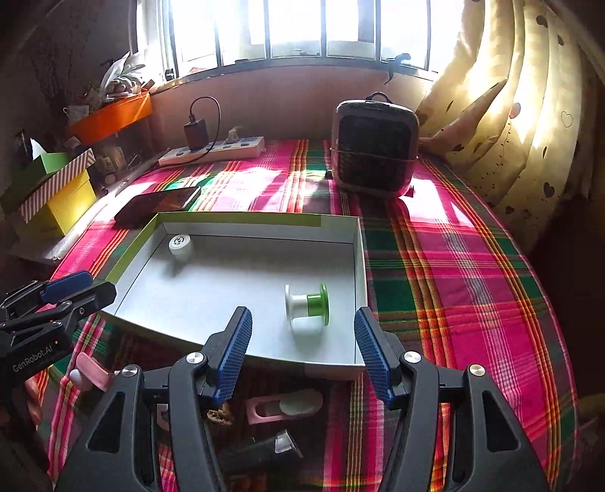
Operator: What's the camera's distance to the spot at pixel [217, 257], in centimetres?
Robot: 23.9
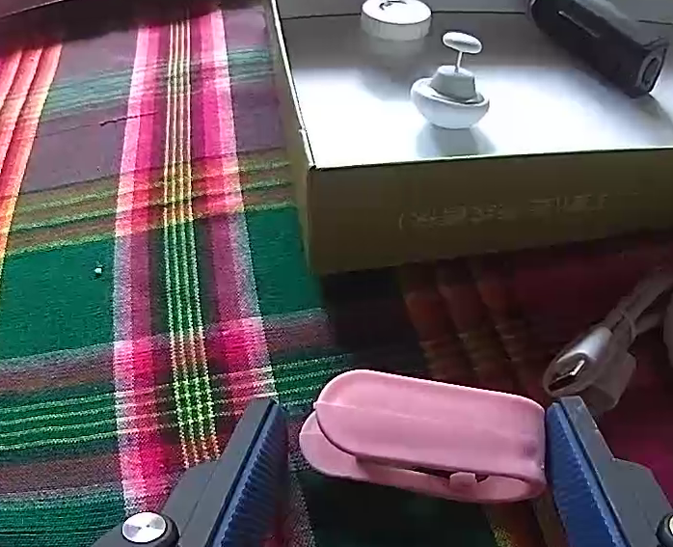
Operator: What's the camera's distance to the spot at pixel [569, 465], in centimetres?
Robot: 9.5
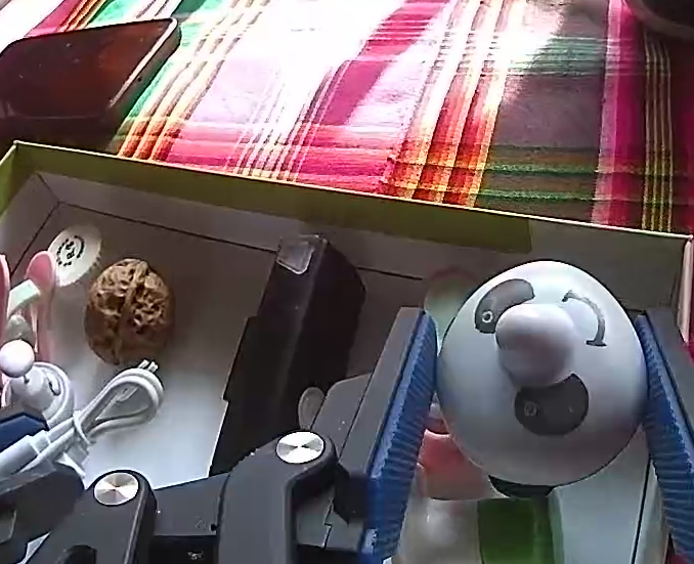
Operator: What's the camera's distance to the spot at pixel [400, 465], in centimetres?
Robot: 9.4
